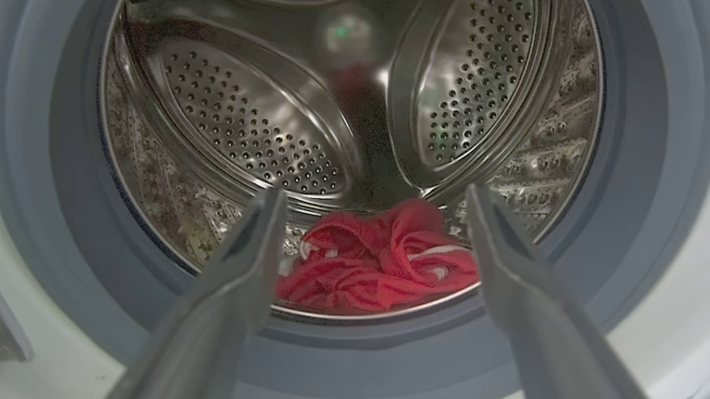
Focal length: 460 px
The drum at x=239, y=120 is at a depth of 617 mm.
Between point x=146, y=286 and point x=178, y=135, the one that lies farther from the camera is point x=178, y=135.
Of point x=678, y=208 and point x=12, y=63, the camera is farther from point x=678, y=208.
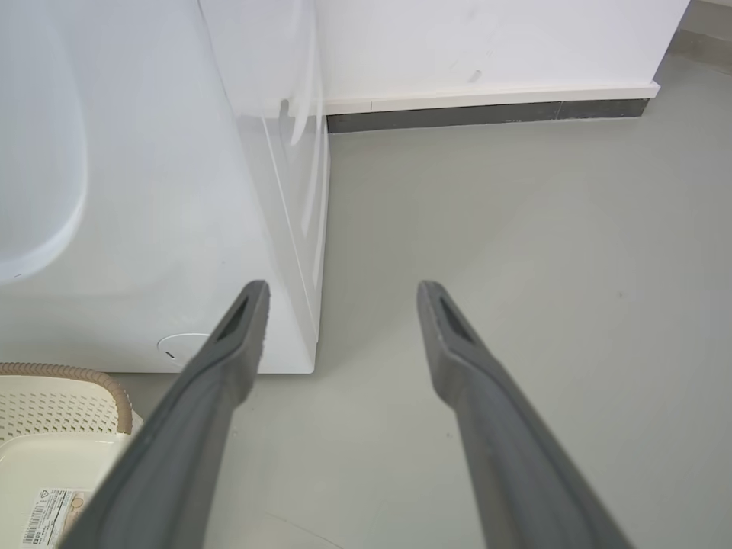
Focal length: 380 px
The white wall at x=499, y=38 is at a depth of 708 mm.
Between the basket at x=3, y=370 and the dark skirting at x=484, y=115, the one that lies farther from the camera is the dark skirting.
Of point x=327, y=517 and point x=616, y=80, the camera is farther from point x=616, y=80.
